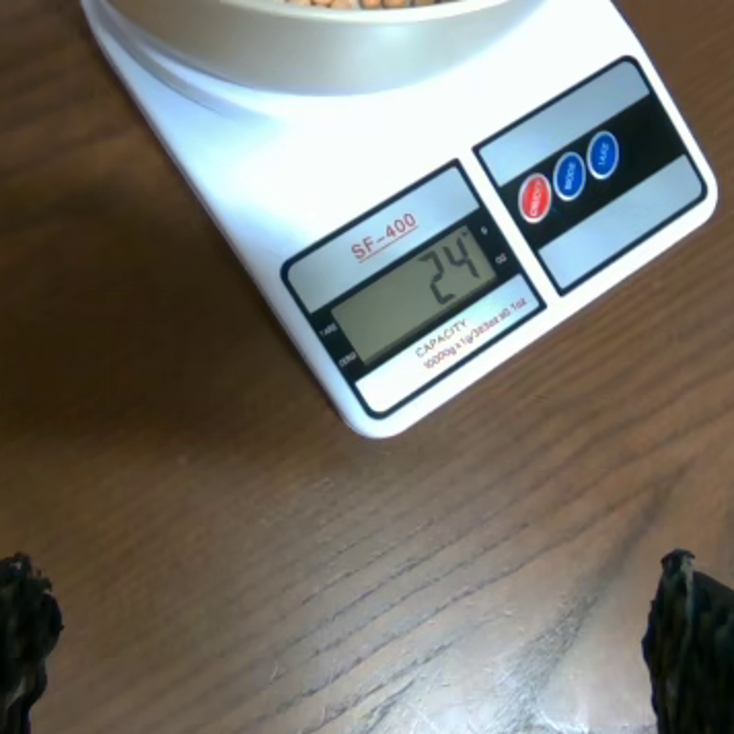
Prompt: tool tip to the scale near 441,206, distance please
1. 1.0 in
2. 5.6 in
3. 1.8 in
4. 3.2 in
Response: 2

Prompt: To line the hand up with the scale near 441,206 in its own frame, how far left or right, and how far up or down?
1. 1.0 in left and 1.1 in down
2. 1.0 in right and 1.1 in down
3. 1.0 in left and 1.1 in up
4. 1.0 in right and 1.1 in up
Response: 4

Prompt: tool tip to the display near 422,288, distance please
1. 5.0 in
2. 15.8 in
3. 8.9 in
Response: 1

